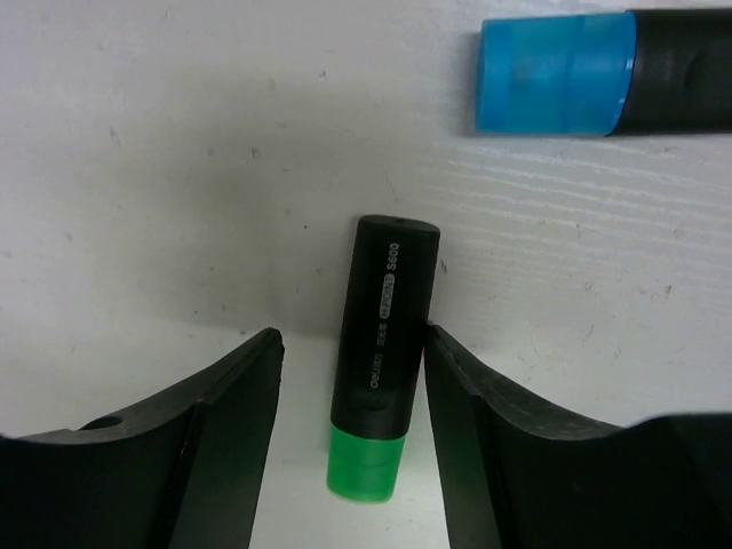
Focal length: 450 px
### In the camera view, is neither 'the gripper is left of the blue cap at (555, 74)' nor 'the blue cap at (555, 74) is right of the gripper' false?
yes

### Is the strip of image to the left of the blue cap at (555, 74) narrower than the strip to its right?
no

